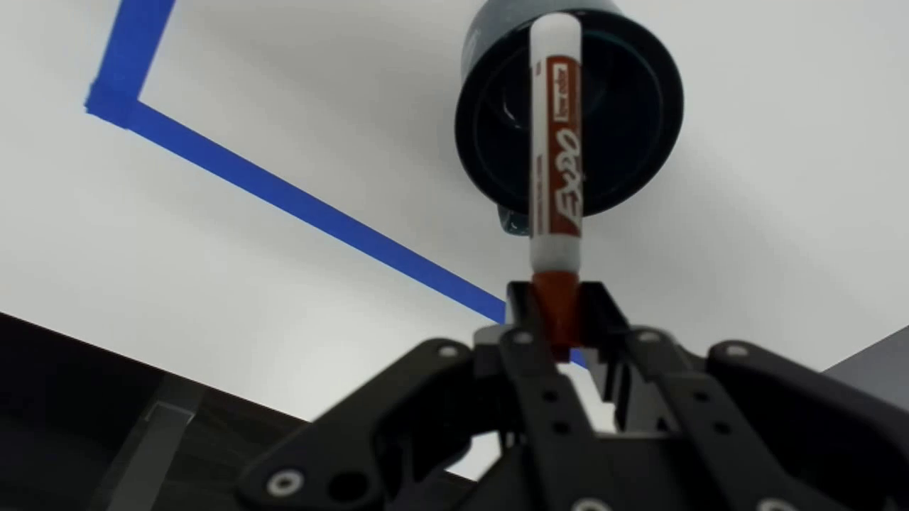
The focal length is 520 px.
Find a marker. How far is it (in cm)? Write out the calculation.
Position in the image: (557, 172)
Endpoints: (530, 187), (581, 187)
Span in pixels = 581 − 530 = 51 px
True span ≈ 1.7 cm
Distance from the camera = focal length × true span ÷ span in pixels = 520 × 1.7 ÷ 51 = 17.3 cm
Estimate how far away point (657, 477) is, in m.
0.09
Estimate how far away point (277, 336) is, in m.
0.47
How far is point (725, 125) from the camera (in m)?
0.34
